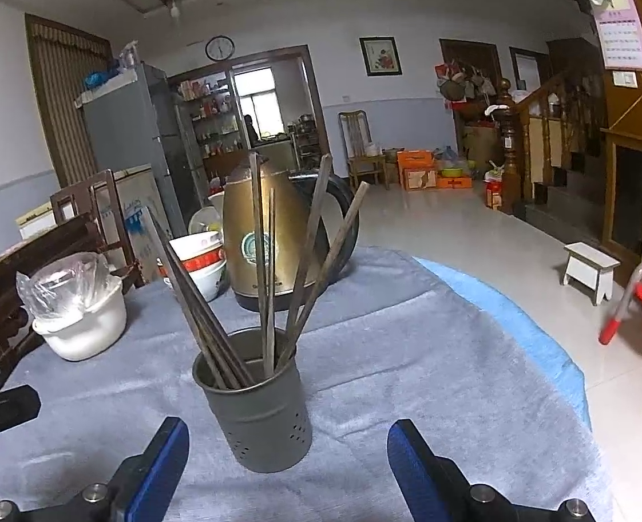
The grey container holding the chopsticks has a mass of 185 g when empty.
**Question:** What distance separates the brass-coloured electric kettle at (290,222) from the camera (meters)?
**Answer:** 0.49

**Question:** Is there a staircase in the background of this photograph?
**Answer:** Yes, on the right side.

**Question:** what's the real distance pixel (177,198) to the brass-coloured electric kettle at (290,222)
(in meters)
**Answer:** 2.58

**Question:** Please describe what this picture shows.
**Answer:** The picture shows a table draped in a grey-blue cloth, holding chopsticks in a grey container, a kettle and bowls, with a household room behind it and the dark and blue jaws of a gripper in the foreground.

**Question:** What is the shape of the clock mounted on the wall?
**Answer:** The wall clock is round.

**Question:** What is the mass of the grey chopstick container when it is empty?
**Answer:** The empty container has a mass of 185 g.

